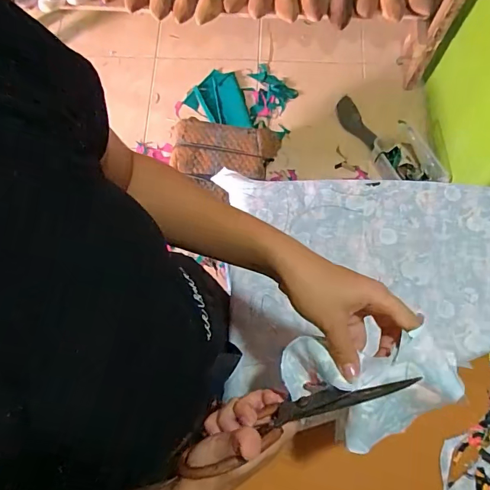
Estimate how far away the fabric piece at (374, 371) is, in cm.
35.6
